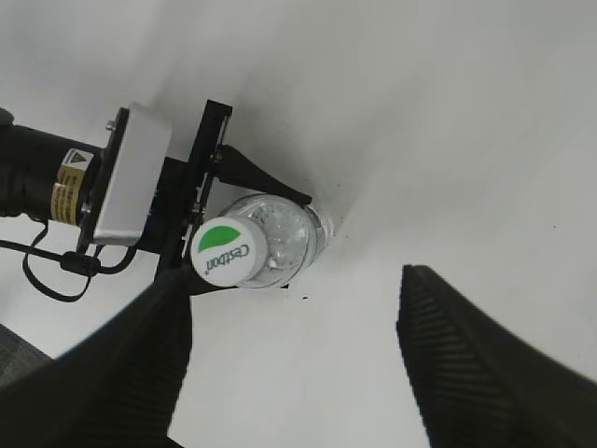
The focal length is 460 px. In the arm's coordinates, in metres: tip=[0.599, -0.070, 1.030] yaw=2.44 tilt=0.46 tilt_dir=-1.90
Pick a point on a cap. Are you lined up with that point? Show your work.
Cap: at (229, 251)
Where the gripper would land: (345, 239)
Offset right in the picture ≈ -0.042 m
Offset up in the picture ≈ 0.006 m, ignoring height (the point only appears below the landing spot because of the viewpoint)
Picture right, in the arm's axes = (cos(yaw), sin(yaw)) = (cos(2.44), sin(2.44)) = (-0.764, 0.645)
Picture up, in the arm's axes = (-sin(yaw), cos(yaw)) = (-0.645, -0.764)
Move = offset right × picture right + offset up × picture up = -0.042 × (-0.764, 0.645) + 0.006 × (-0.645, -0.764) = (0.028, -0.032) m
Goal = tip + move = (0.599, -0.070) + (0.028, -0.032) = (0.627, -0.102) m
Distance to move = √(0.028² + (-0.032)²) = 0.043 m
Lined up (within 0.02 m)? 0.043 ≥ 0.02, so no
